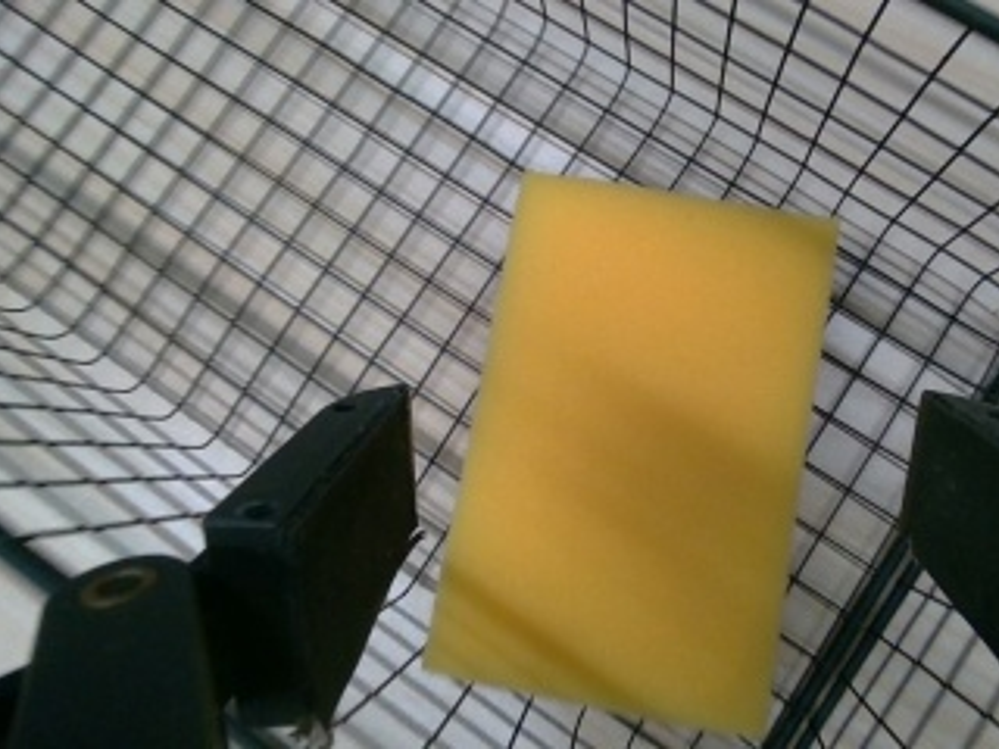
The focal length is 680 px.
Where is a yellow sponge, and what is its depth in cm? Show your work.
Position in the image: (619, 547)
Endpoints: (593, 704), (682, 197)
Size in pixels = √((682 - 593)² + (704 - 197)²) = 515 px
True size ≈ 10.0 cm
Distance = focal length × true size / size in pixels = 680 × 10.0 / 515 = 13.2 cm
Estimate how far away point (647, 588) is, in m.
0.127
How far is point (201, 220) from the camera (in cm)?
18.7
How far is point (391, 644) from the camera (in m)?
0.171
